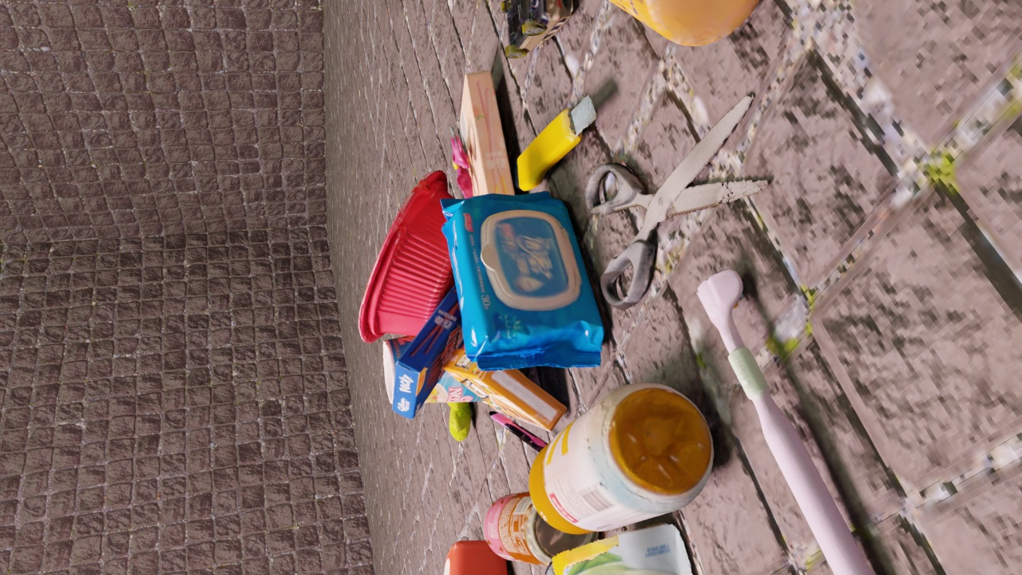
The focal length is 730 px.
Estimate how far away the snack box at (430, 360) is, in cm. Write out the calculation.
Edge pixels: (459, 308), (392, 410)
Real span ≈ 12.0 cm
Span in the image = √((459 - 392)² + (410 - 308)²) = 122 px
Distance from the camera = focal length · real span / span in the image = 730 · 12.0 / 122 = 71.8 cm
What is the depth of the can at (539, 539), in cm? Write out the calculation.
Edge pixels: (498, 499), (577, 547)
Real span ≈ 7.6 cm
Span in the image = √((577 - 498)² + (547 - 499)²) = 92 px
Distance from the camera = focal length · real span / span in the image = 730 · 7.6 / 92 = 60.3 cm
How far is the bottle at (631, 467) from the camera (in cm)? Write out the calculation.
Edge pixels: (532, 462), (713, 462)
Real span ≈ 11.0 cm
Span in the image = 713 - 532 = 181 px
Distance from the camera = focal length · real span / span in the image = 730 · 11.0 / 181 = 44.4 cm
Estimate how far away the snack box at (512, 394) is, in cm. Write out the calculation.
Edge pixels: (452, 355), (556, 424)
Real span ≈ 11.0 cm
Span in the image = √((556 - 452)² + (424 - 355)²) = 125 px
Distance from the camera = focal length · real span / span in the image = 730 · 11.0 / 125 = 64.2 cm
